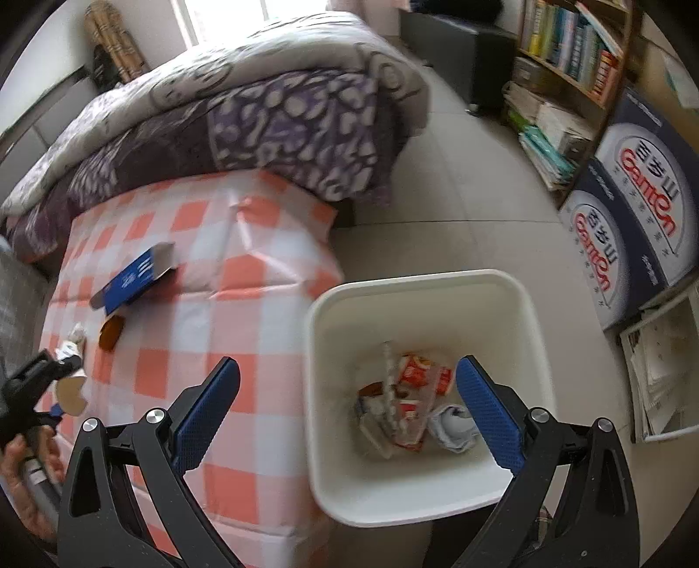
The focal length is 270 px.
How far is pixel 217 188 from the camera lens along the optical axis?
0.359m

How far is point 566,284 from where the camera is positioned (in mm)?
504

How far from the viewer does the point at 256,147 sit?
0.374 m

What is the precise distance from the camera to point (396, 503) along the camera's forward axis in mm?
184

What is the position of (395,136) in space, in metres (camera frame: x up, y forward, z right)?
(0.265, 0.423, 0.081)

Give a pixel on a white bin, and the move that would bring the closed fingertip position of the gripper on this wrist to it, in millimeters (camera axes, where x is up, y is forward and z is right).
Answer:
(437, 279), offset (42, 121, 83)

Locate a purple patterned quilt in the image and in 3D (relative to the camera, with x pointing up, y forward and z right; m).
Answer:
(261, 109), at (0.274, 0.337, -0.136)

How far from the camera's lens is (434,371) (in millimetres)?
420

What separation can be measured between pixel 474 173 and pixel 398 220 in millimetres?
316

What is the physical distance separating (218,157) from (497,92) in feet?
3.277

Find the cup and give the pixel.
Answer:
(72, 393)

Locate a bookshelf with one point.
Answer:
[563, 47]

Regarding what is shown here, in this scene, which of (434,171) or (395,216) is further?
(434,171)

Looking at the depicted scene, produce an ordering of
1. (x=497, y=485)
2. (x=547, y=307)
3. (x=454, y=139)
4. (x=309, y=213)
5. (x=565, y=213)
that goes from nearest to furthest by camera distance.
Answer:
(x=497, y=485) < (x=309, y=213) < (x=547, y=307) < (x=565, y=213) < (x=454, y=139)

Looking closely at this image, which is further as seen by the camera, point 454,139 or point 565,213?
point 454,139

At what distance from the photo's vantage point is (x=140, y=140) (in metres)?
0.350

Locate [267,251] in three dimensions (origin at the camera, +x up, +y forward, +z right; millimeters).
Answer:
(39, 292, -93)

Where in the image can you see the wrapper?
(111,334)

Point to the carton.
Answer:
[130,275]

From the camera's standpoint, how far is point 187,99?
0.354 m

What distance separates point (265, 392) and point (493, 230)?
0.613 metres

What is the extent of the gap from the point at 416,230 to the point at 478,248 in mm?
152

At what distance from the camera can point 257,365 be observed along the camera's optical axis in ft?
0.752
